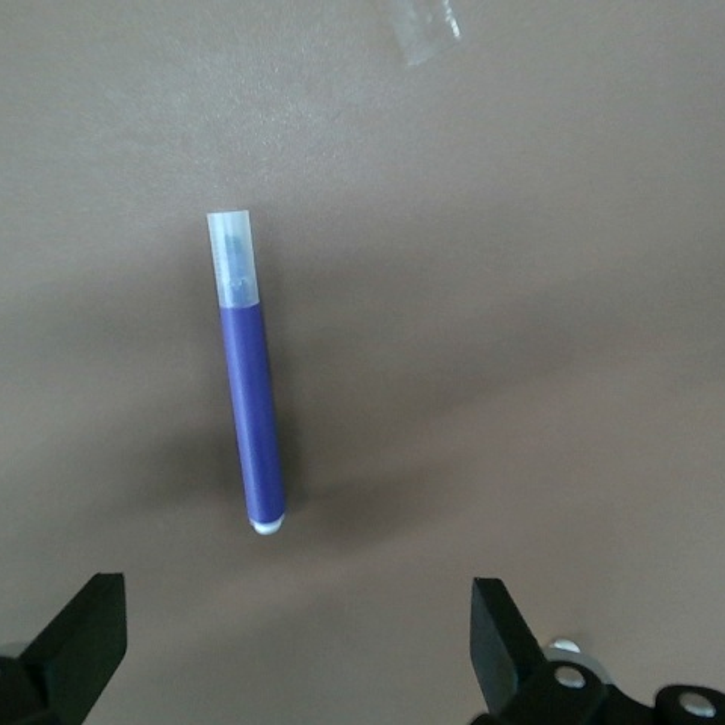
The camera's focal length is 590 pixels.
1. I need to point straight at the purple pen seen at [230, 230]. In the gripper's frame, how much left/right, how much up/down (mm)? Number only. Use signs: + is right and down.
(-29, -108)
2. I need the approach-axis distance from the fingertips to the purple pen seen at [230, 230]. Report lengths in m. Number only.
0.061
